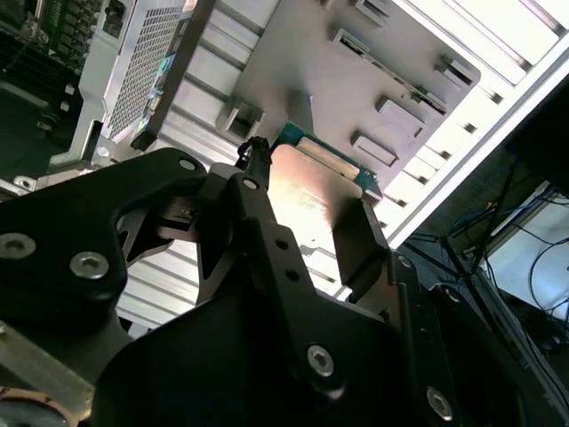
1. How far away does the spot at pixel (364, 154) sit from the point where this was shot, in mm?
404 millimetres.
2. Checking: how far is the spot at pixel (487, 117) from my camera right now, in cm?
39.7 centimetres.
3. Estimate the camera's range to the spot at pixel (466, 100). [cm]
38.6 centimetres.
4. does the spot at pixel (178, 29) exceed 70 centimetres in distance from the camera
No.
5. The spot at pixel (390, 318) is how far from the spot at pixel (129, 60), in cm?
23.3 centimetres.
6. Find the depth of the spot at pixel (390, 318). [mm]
95 millimetres.
